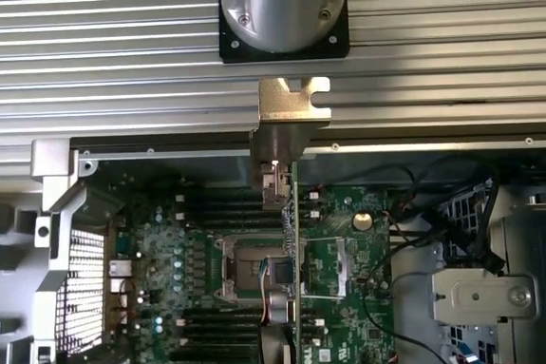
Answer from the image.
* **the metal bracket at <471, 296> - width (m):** 0.05
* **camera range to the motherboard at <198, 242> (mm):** 421
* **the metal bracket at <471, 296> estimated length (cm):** 8
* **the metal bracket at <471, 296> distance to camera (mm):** 320
